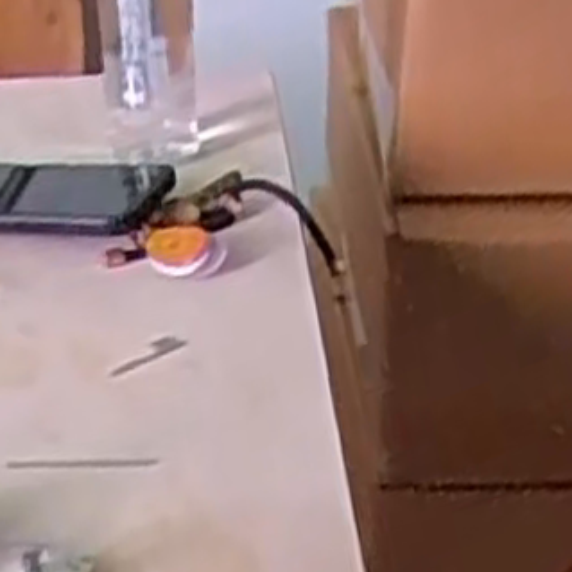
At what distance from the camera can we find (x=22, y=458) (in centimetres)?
52.1

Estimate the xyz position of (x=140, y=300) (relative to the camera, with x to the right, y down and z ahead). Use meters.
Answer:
(-0.070, 0.007, 0.638)

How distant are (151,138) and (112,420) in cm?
25.8

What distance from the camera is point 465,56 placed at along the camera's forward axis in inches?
33.30

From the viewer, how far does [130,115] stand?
753mm

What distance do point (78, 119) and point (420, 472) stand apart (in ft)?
1.23

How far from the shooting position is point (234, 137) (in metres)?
0.81

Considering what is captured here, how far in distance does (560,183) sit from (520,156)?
36mm

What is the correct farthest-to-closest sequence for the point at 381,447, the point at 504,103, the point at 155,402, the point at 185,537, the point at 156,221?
the point at 381,447
the point at 504,103
the point at 156,221
the point at 155,402
the point at 185,537

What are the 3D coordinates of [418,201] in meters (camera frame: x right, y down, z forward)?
(0.084, -0.053, 0.874)

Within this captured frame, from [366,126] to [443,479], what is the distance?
0.28 m

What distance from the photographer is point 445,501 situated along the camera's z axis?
989 mm

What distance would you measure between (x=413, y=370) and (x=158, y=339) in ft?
1.22

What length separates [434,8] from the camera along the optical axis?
817 millimetres

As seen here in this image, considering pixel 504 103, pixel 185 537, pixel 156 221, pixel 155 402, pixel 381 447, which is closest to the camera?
pixel 185 537

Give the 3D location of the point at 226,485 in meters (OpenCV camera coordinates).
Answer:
(-0.023, 0.076, 0.507)

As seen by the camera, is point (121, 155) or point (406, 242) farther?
point (406, 242)

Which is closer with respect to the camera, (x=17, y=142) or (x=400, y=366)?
(x=17, y=142)

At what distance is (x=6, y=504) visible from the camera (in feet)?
1.62

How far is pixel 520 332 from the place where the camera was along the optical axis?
3.086 ft

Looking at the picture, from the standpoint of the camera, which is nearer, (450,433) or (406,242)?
(406,242)

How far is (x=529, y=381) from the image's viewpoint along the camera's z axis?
962 mm

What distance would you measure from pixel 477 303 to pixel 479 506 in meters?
0.16
